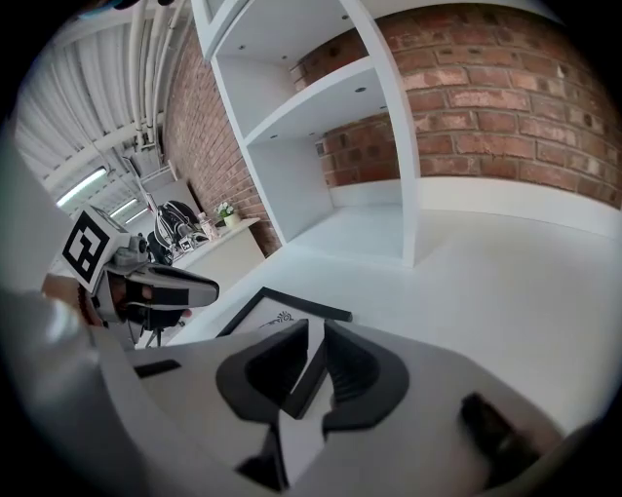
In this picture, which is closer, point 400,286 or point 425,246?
point 400,286

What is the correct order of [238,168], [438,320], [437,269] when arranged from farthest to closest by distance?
1. [238,168]
2. [437,269]
3. [438,320]

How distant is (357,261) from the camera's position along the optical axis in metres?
0.235

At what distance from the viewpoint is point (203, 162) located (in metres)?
1.036

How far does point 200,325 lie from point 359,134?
0.611 m

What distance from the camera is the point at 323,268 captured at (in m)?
0.249

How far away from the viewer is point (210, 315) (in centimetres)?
23.5

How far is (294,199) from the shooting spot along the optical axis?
0.353 m

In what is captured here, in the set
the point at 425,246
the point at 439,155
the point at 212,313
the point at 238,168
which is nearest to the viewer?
the point at 425,246

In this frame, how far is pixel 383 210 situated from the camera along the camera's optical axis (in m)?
0.339

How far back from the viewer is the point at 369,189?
372mm

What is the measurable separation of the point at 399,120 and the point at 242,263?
956 mm

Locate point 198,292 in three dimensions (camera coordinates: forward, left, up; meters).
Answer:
(0.141, 0.127, -0.050)

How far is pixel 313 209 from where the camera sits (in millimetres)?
408

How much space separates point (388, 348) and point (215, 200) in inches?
65.02

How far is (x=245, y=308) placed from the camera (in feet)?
0.688

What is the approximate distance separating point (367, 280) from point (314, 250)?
12.6 cm

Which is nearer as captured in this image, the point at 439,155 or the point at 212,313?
the point at 212,313

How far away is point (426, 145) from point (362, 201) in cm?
23.9

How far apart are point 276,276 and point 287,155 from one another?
28.0cm

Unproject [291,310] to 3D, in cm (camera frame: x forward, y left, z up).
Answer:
(18.8, 2.7, -8.3)

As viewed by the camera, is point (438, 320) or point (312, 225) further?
point (312, 225)

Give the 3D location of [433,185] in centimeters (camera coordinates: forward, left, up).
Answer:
(26.5, -28.2, 14.5)
